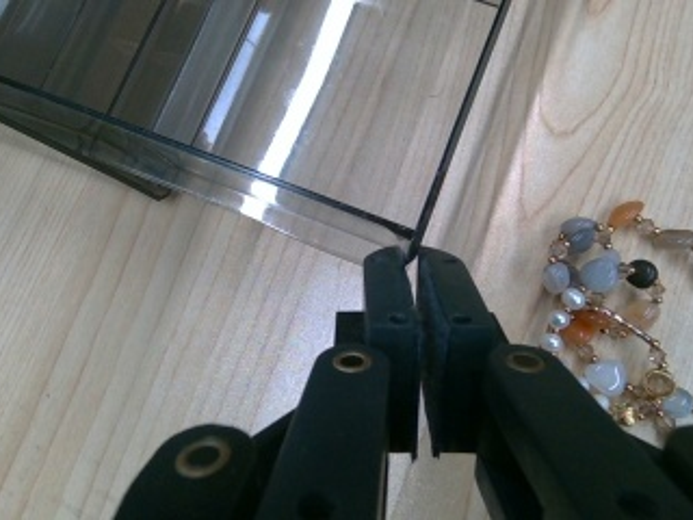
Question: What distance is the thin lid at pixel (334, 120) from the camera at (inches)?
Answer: 6.1

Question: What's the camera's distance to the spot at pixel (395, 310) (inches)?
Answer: 3.2

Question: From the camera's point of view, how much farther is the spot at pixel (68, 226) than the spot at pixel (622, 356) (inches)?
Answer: 1.7

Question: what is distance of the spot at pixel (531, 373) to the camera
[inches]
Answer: 2.6

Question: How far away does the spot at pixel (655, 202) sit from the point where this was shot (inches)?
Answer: 5.2

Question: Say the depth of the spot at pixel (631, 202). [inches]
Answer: 5.1

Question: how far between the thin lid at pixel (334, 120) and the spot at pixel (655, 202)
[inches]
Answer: 3.9

